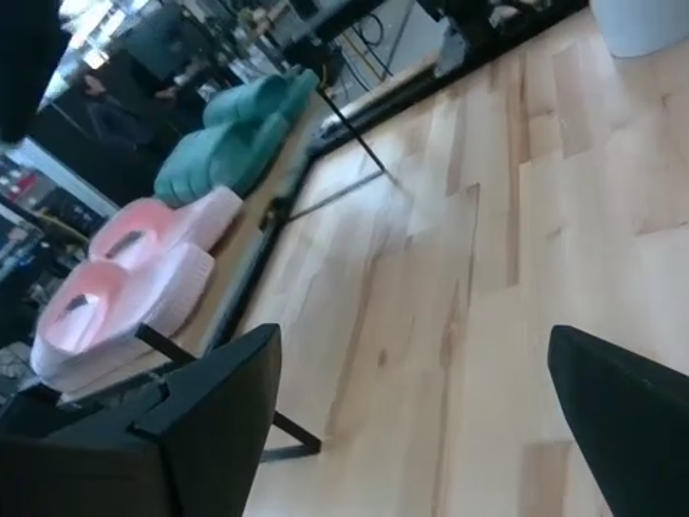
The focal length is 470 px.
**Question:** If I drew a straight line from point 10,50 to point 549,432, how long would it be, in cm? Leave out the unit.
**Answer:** 38.3

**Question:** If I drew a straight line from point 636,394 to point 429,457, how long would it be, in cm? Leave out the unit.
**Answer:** 26.9

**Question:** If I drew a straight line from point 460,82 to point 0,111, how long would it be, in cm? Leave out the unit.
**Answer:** 57.9

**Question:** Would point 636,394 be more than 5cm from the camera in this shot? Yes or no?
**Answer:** Yes.

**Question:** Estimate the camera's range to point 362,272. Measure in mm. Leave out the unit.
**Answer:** 526

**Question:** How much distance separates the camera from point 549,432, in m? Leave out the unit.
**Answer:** 0.272

